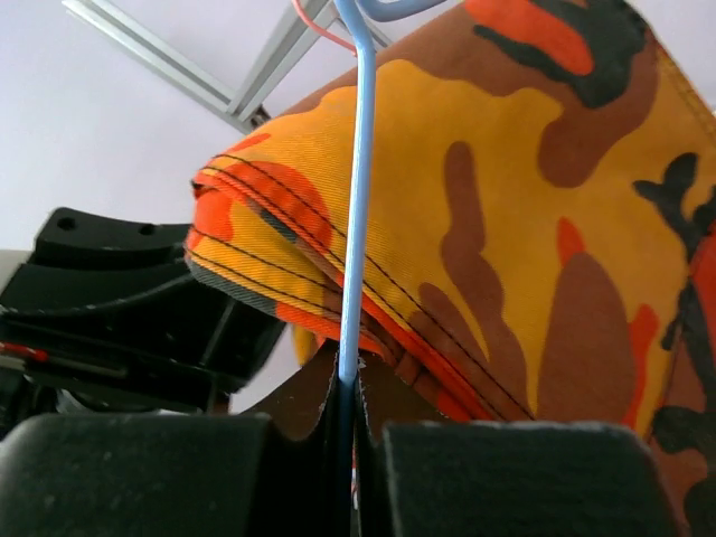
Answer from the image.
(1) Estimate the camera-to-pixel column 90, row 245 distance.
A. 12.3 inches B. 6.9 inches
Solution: B
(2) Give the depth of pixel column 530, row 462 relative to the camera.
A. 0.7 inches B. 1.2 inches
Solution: B
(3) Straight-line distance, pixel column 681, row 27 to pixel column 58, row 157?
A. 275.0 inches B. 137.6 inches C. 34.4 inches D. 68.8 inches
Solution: C
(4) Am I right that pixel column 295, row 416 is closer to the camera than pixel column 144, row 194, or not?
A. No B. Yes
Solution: B
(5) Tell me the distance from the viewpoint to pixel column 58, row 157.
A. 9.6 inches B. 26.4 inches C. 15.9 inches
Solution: B
